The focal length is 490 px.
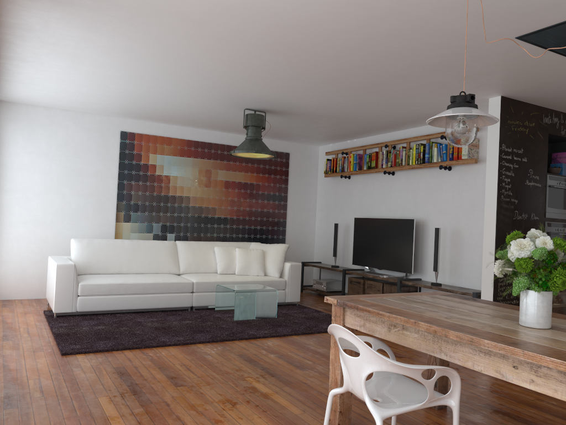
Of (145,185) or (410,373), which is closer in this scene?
(410,373)

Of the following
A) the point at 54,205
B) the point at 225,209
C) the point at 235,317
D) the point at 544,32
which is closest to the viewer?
the point at 544,32

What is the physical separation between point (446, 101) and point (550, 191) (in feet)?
4.91

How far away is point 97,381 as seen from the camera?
3.36 m

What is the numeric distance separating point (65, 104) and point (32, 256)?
2.01m

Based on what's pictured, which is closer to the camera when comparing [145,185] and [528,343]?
[528,343]

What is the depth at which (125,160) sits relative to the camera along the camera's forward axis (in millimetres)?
6931

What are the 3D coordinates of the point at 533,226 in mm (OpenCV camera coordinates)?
(2626, 148, 5136)

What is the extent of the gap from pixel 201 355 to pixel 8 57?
3.15m

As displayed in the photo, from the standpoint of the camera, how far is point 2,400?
2943 mm

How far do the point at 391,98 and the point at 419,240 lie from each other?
2117 mm

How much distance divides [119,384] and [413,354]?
2.58 meters

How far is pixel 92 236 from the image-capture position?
6.73m

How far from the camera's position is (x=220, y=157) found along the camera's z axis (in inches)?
301

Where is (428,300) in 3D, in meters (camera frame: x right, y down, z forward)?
(0.86, 0.52, 2.89)

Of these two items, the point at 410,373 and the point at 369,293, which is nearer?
the point at 410,373

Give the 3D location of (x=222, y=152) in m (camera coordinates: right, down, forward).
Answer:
(-0.95, -0.94, 7.67)

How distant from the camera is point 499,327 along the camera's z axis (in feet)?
7.08

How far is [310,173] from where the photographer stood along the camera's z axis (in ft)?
27.9

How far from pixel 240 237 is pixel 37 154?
3.11 m

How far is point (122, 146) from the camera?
6.91 meters

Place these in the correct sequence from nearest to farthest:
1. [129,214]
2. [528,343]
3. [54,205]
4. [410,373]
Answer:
1. [528,343]
2. [410,373]
3. [54,205]
4. [129,214]

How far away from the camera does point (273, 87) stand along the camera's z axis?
4.95 meters
